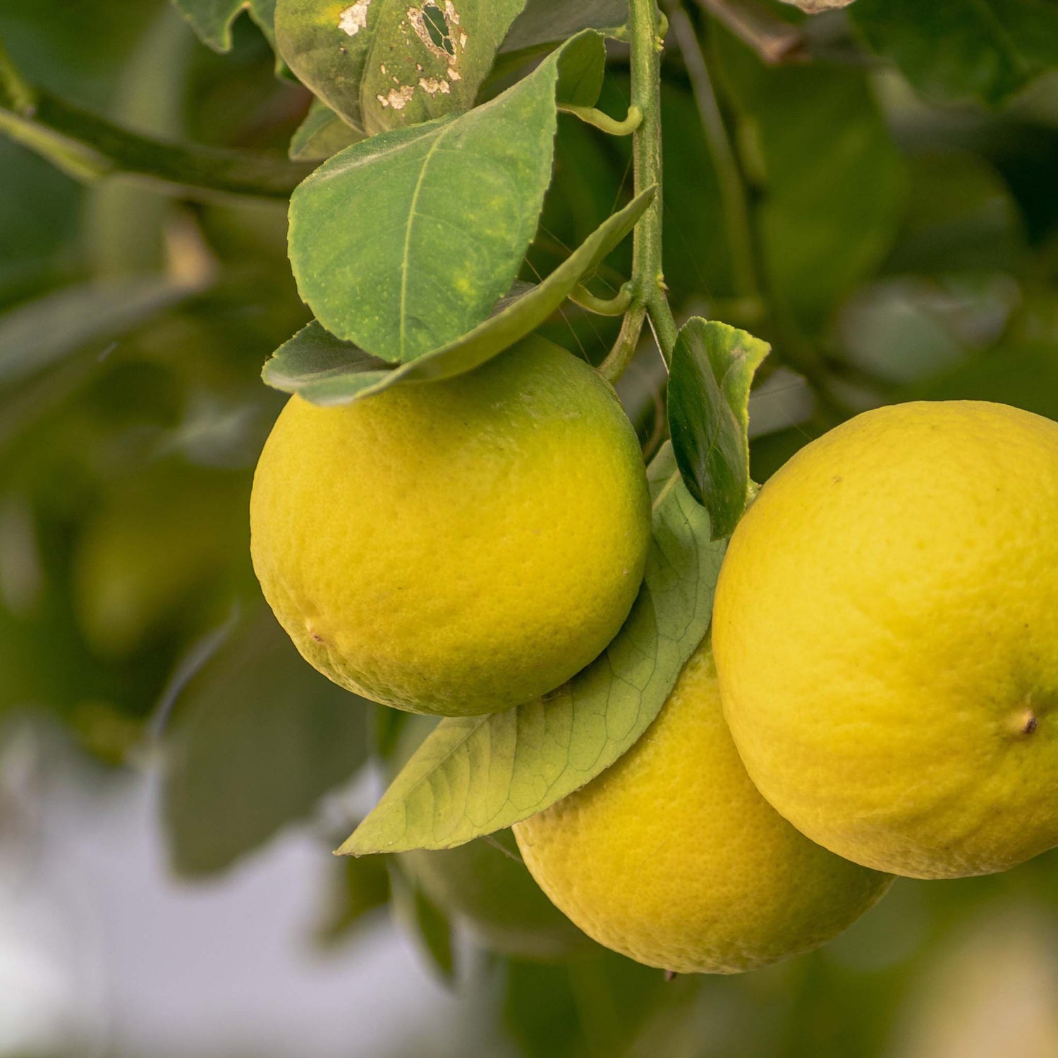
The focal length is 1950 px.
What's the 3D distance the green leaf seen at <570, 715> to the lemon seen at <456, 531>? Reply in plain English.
Somewhere around 2.1 inches.
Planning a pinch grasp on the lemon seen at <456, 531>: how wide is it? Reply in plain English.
The lemon seen at <456, 531>: about 2.6 inches.
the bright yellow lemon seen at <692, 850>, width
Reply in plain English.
Somewhere near 2.3 inches.
